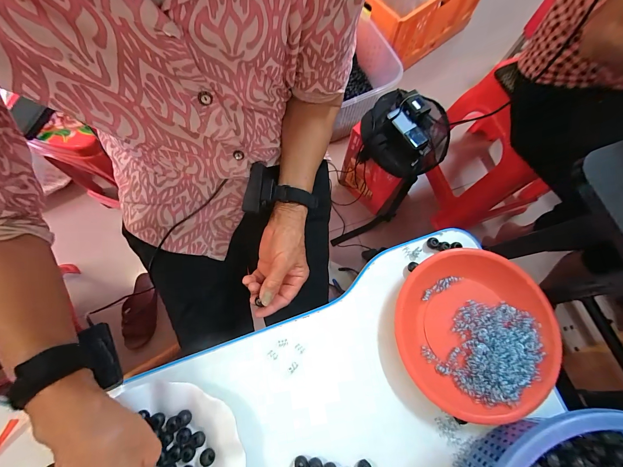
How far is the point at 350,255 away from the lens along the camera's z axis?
1.026 metres

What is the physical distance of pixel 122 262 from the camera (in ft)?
3.978

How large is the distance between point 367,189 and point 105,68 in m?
0.819

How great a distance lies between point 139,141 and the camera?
0.293m

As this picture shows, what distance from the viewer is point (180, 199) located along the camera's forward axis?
417 mm

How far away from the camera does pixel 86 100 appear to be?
9.33 inches

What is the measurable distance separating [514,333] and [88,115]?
513 mm

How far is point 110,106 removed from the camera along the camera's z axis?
254 mm

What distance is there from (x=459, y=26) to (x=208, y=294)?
59.86 inches

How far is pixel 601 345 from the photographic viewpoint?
0.971m

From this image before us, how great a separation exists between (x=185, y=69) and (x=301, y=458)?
420 millimetres

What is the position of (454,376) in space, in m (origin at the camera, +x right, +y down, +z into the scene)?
(0.175, 0.175, 0.337)

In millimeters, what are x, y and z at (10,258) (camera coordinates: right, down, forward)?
(-283, 23, 259)

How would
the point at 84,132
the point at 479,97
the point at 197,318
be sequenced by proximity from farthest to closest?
the point at 479,97 > the point at 84,132 > the point at 197,318

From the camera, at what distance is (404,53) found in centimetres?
111.8

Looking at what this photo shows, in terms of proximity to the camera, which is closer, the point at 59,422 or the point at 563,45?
the point at 59,422

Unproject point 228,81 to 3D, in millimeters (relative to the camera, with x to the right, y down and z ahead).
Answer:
(-88, -162, 294)

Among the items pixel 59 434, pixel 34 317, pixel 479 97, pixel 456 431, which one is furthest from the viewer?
pixel 479 97

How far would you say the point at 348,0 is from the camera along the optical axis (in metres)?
0.263

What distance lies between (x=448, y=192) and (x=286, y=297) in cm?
77.2

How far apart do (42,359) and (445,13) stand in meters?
1.595

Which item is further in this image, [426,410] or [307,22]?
[426,410]

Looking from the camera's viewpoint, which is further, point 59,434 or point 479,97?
point 479,97
